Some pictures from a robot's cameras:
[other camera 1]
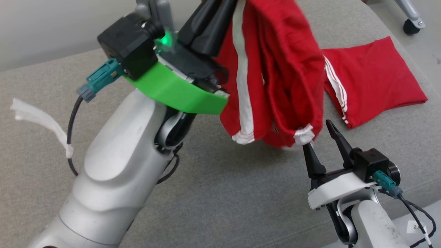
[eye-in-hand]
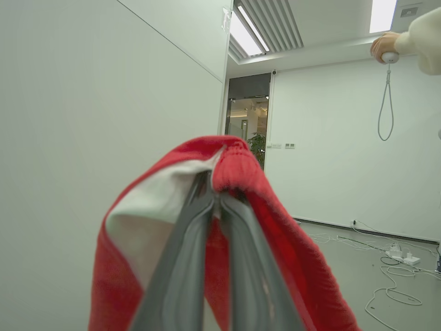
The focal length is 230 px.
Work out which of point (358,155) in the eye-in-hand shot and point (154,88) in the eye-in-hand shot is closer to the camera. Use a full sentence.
Point (358,155) in the eye-in-hand shot and point (154,88) in the eye-in-hand shot differ in depth, and the closer of them is point (154,88) in the eye-in-hand shot.
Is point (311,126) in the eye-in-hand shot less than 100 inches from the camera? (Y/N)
N
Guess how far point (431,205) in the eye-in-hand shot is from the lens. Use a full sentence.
Seen from the camera, point (431,205) in the eye-in-hand shot lies at a depth of 97.5 inches.
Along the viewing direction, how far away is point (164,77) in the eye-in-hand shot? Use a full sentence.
Along the camera's viewing axis, point (164,77) in the eye-in-hand shot is 31.3 inches out.
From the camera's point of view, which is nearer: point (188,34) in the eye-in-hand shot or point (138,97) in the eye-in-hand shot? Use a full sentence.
Of point (188,34) in the eye-in-hand shot and point (138,97) in the eye-in-hand shot, the shallower in depth is point (138,97) in the eye-in-hand shot.
